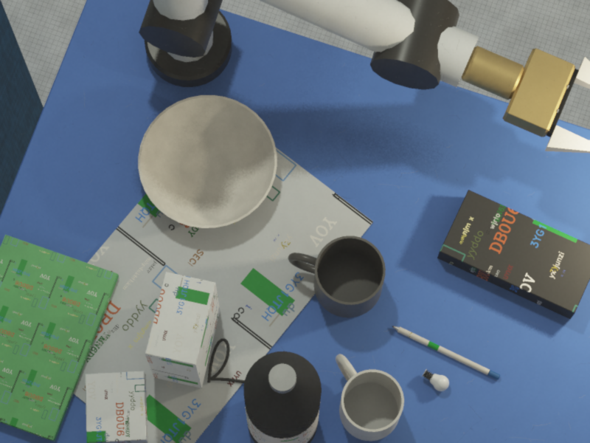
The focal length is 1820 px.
### dist the spot at pixel x=563, y=119 to the box at x=518, y=254?
about 1.11 m

### Find the real distance, not the image one, between the mug at x=345, y=275 and the pen at x=447, y=352.
about 0.16 m

### Next, the distance between the spot at pixel x=391, y=318 and the spot at pixel x=50, y=387.
about 0.44 m

